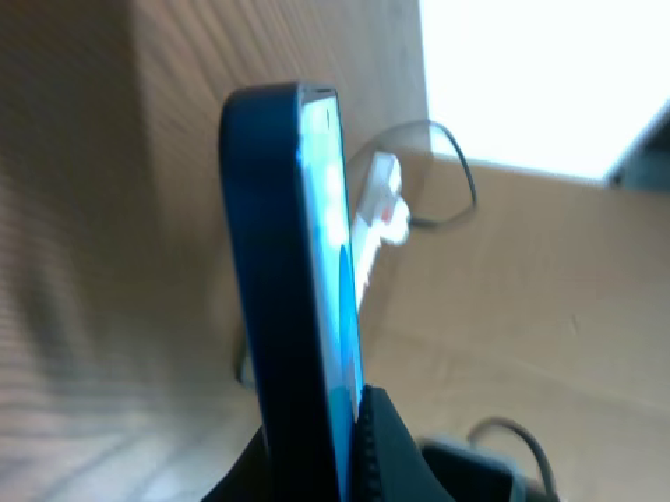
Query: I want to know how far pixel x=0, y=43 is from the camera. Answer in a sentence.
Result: It's roughly 14.0cm from the lens.
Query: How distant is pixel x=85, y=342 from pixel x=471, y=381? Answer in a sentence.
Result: That's roughly 82.7cm.
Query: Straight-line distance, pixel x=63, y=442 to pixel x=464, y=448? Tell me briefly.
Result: Just about 18.0cm.
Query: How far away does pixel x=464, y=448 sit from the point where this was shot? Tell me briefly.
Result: Roughly 17.9cm.
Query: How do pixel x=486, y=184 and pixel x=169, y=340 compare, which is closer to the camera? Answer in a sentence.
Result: Pixel x=169, y=340 is closer.
